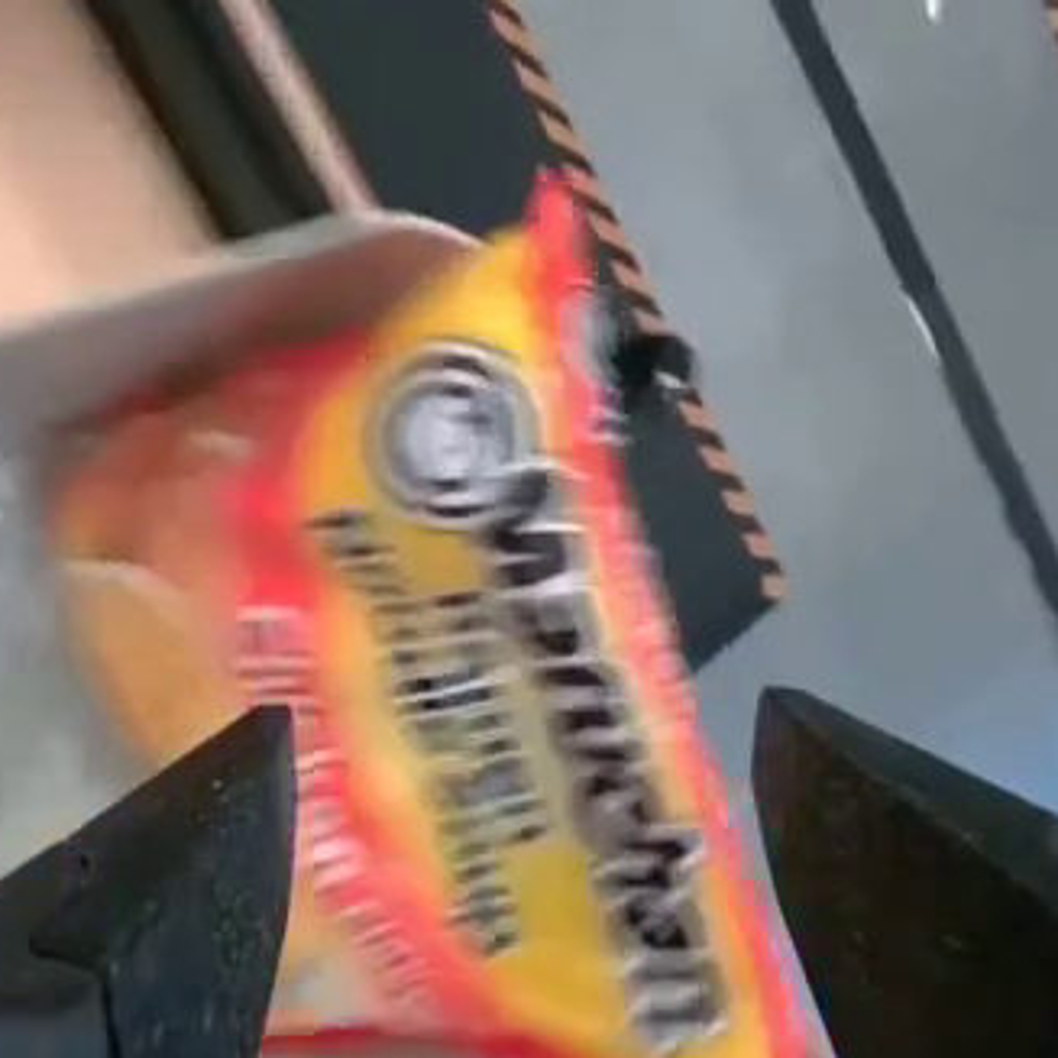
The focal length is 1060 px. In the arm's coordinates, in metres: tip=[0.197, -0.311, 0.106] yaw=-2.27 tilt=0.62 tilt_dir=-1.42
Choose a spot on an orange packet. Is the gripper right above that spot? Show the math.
Orange packet: at (483, 648)
Where the gripper would land: (345, 737)
Offset right in the image ≈ 0.015 m
Offset up in the image ≈ 0.013 m
Image right, in the arm's axes = (cos(yaw), sin(yaw)) = (cos(-2.27), sin(-2.27)) = (-0.644, -0.765)
Image up, in the arm's axes = (-sin(yaw), cos(yaw)) = (0.765, -0.644)
Move = offset right · image right + offset up · image up = 0.015 · (-0.644, -0.765) + 0.013 · (0.765, -0.644) = (0.000, -0.020) m
Goal = tip + move = (0.197, -0.311) + (0.000, -0.020) = (0.197, -0.331) m
Length of the move = √(0.000² + (-0.020)²) = 0.02000 m
Lined up (within 0.02 m)? 0.02000 ≥ 0.02, so no
